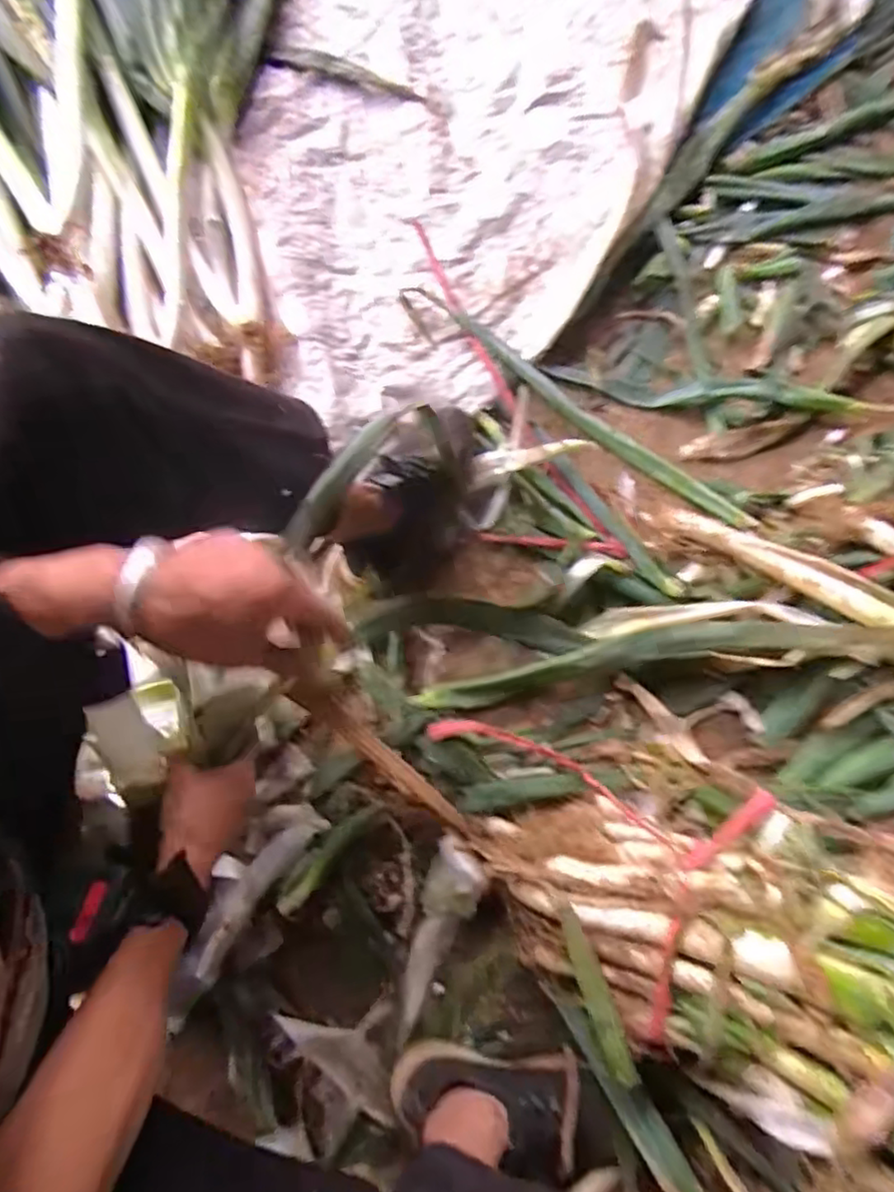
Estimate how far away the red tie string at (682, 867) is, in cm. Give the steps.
Endpoints: (431, 724), (663, 1042)
Real size ≈ 40.6 cm
Size in pixels = √((663 - 431)² + (1042 - 724)²) = 394 px
Focal length ≈ 660 px
Distance = focal length × real size / size in pixels = 660 × 40.6 / 394 = 68.0 cm
